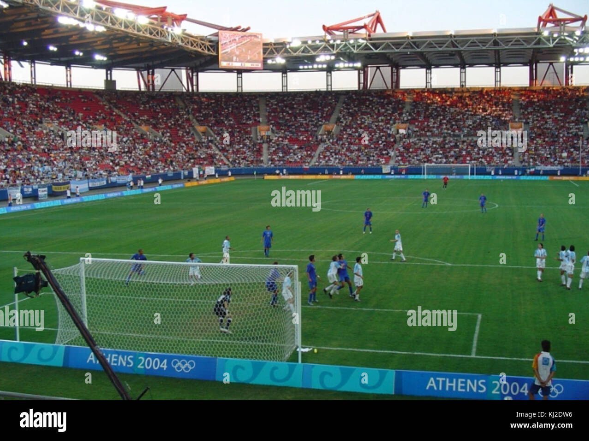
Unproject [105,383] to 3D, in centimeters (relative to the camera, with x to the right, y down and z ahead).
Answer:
(-448, 386, 1461)

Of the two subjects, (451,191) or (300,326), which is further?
(451,191)

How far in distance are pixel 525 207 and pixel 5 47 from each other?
54.5 m

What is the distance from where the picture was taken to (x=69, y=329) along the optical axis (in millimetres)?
17282

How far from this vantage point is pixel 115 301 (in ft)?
66.4

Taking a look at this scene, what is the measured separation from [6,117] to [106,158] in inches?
415

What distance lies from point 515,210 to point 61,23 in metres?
41.2

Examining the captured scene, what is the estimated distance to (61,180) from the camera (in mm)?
58276

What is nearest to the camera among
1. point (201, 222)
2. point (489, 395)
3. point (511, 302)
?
point (489, 395)

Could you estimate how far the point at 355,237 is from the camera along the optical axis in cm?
3265

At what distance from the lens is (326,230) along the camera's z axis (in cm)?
3487

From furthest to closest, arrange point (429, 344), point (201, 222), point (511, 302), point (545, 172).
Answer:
1. point (545, 172)
2. point (201, 222)
3. point (511, 302)
4. point (429, 344)

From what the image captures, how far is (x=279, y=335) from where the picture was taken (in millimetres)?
16860

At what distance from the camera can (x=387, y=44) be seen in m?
71.3

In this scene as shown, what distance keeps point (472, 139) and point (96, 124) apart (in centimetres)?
4676

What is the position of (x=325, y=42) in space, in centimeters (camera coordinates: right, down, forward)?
(353, -2036, 7055)

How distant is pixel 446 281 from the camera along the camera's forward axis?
23.1m

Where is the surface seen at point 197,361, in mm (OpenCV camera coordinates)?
(-2307, 3356, 14631)

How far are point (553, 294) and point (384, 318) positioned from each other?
6.55 m

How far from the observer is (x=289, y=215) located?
4181cm

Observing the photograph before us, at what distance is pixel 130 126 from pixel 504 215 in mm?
51719

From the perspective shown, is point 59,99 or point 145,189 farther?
point 59,99

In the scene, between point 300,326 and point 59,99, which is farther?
point 59,99
